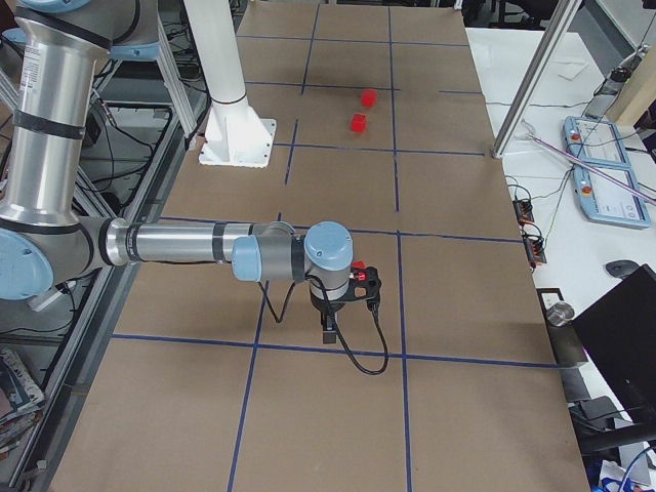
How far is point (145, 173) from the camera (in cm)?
242.3
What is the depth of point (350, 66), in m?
1.809
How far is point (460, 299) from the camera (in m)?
1.103
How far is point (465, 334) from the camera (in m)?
1.043
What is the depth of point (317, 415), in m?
0.925
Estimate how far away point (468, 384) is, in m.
0.967
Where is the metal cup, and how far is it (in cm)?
(559, 314), 108.6 cm
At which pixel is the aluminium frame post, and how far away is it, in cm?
(561, 17), 102.3 cm
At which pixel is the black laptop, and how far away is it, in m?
(618, 331), 0.858 m
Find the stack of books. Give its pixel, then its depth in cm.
(28, 403), 154.4 cm
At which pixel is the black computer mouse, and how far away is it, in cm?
(621, 269), 125.9 cm
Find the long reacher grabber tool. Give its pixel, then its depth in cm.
(554, 148), 162.0 cm
